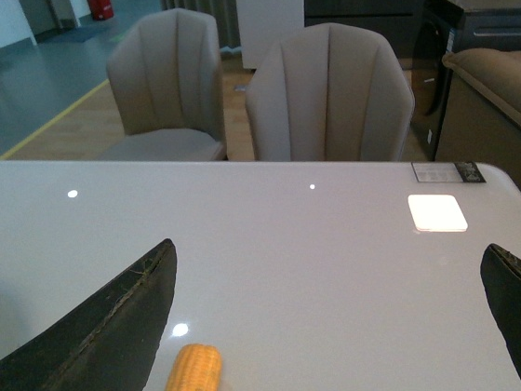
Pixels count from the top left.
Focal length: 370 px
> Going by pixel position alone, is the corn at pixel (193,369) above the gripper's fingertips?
No.
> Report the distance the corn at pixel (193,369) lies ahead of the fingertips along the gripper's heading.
Roughly 14.5 centimetres.
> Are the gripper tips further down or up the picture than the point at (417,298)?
The gripper tips are further up in the picture.
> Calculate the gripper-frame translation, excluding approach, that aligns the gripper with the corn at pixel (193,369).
Roughly 11.4 centimetres left and 28.8 centimetres down.
